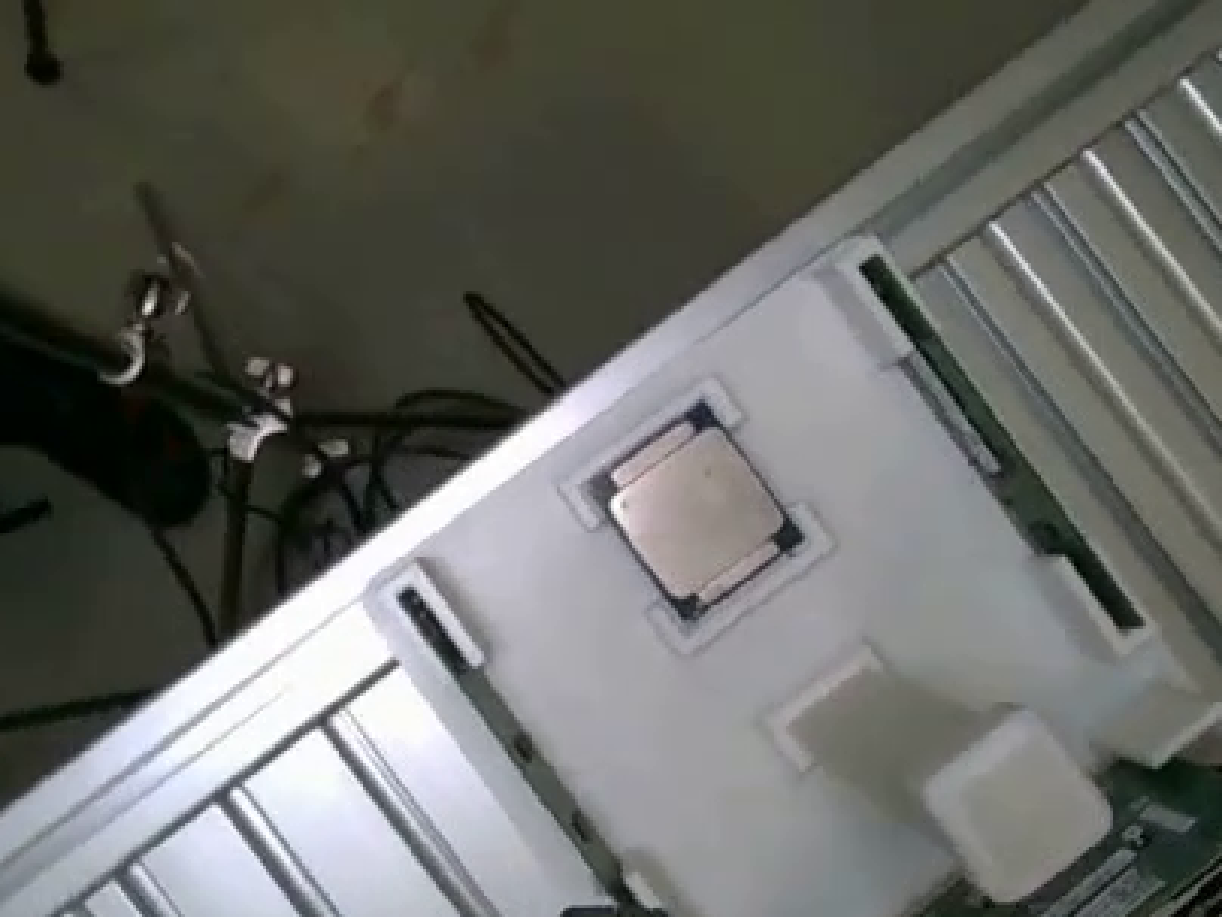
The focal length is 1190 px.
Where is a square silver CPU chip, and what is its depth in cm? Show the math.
Pixel: (691, 506)
Opposite edges: (645, 442), (746, 582)
Size in the image = √((746 − 645)² + (582 − 442)²) = 173 px
Actual size ≈ 5.1 cm
Distance from the camera = focal length × actual size / size in the image = 1190 × 5.1 / 173 = 35.1 cm
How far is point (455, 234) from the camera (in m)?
1.247
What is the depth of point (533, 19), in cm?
126.7
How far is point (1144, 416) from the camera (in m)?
0.380
